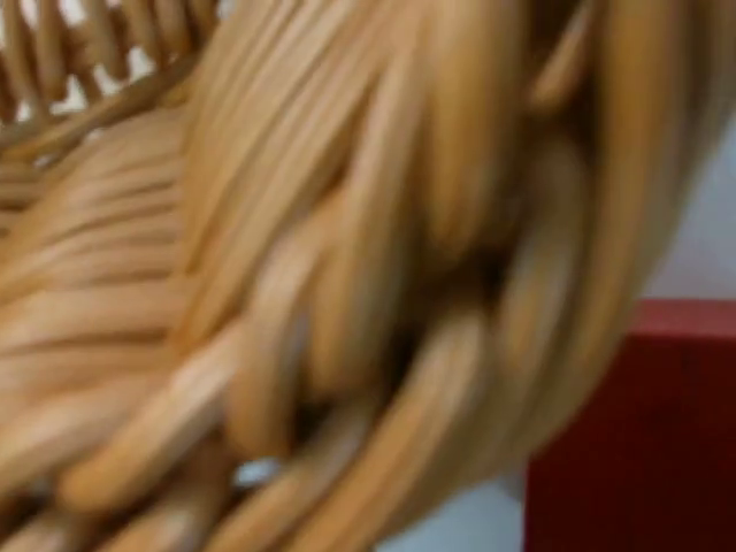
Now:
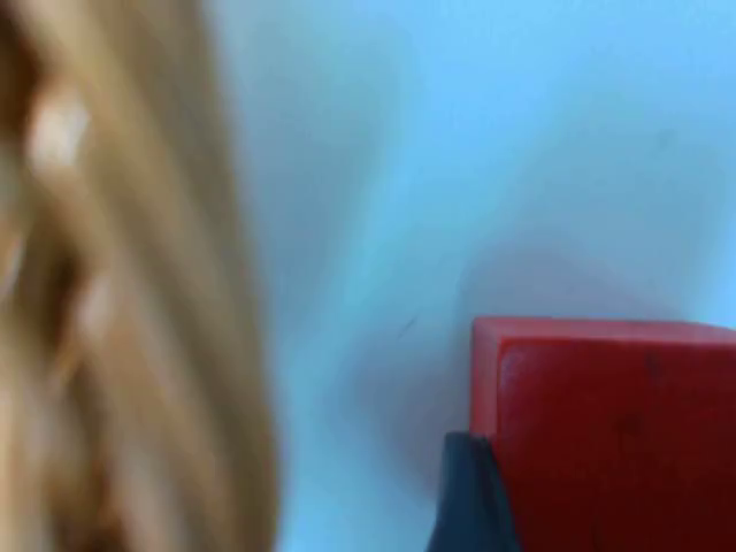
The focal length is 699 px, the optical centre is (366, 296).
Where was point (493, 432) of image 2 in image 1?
moved
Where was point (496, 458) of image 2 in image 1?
on the gripper
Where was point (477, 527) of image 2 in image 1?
on the gripper
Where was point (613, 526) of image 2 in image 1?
out of view
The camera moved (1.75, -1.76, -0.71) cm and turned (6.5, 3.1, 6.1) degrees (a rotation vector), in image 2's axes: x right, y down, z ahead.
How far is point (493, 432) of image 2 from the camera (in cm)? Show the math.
Match in image 1: it moved, so can't triangulate
Estimated depth ≈ 11.5 cm
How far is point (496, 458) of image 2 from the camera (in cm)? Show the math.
Match in image 1: it moves with the camera, so can't triangulate
Estimated depth ≈ 10.7 cm
